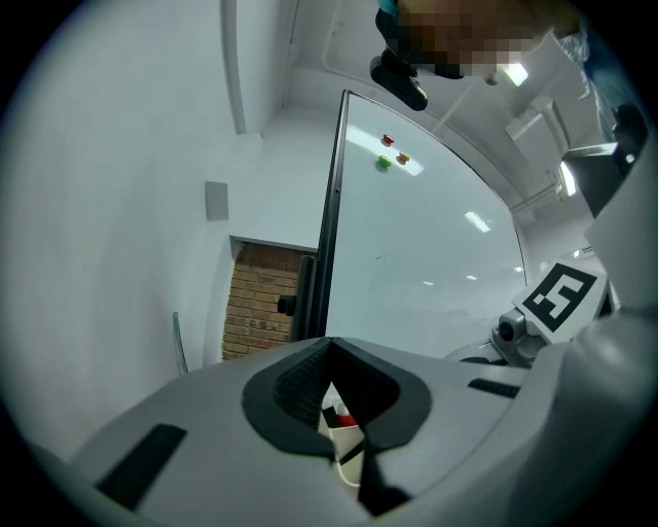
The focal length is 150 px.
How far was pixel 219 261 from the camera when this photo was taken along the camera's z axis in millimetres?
748

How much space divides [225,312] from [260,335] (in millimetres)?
261

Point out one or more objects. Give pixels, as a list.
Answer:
- box [352, 466]

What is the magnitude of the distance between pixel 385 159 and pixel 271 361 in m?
0.344

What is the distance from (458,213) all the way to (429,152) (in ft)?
0.676

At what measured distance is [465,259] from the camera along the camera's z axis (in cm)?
27.8

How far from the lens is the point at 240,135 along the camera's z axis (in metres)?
0.797

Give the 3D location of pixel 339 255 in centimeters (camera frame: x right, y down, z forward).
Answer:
(1.3, -1.1, 19.5)

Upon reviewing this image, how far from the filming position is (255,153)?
888 mm

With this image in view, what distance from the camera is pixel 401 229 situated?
0.776 ft

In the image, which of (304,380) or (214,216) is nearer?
(304,380)

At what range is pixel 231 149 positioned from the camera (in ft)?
2.532

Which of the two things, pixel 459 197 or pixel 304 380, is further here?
pixel 459 197

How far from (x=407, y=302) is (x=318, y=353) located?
0.175 meters

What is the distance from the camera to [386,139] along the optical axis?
289 mm

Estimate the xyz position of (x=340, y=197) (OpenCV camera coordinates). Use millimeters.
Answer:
(17, -98, 216)

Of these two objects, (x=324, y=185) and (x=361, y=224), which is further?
(x=324, y=185)

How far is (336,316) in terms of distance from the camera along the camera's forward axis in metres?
0.176
